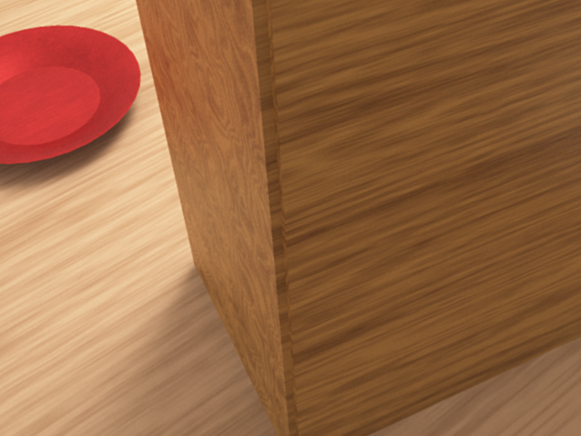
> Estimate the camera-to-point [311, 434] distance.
45.3 centimeters
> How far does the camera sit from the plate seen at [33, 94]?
72.5 centimeters
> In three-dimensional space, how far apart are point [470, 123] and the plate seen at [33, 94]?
53.2 centimeters
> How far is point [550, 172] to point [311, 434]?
20.9 centimeters
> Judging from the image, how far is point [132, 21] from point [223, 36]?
57.2 centimeters
